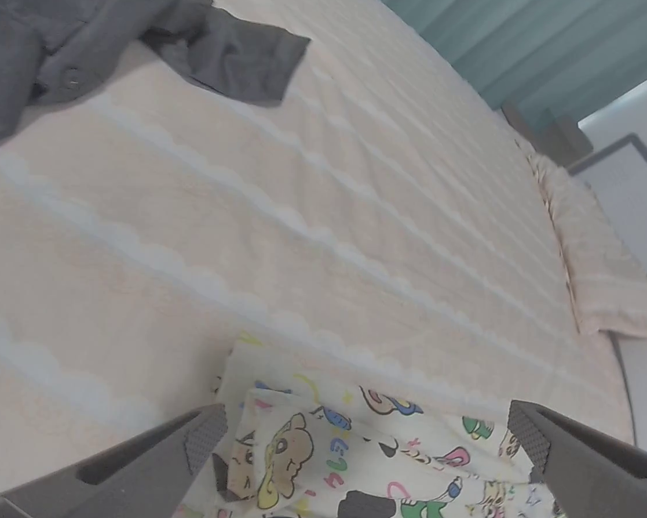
1. Which object has the greater depth, the point at x=356, y=393 or the point at x=518, y=26?
A. the point at x=518, y=26 B. the point at x=356, y=393
A.
2. Looking at this photo, what's the depth of the point at x=288, y=320?
A. 19cm B. 9cm
A.
3. What depth does the camera see the point at x=125, y=238 at?
A. 16cm B. 27cm
A.
4. I need to know if the point at x=595, y=202 is closer than 50cm to the camera.
A. Yes B. No
B.
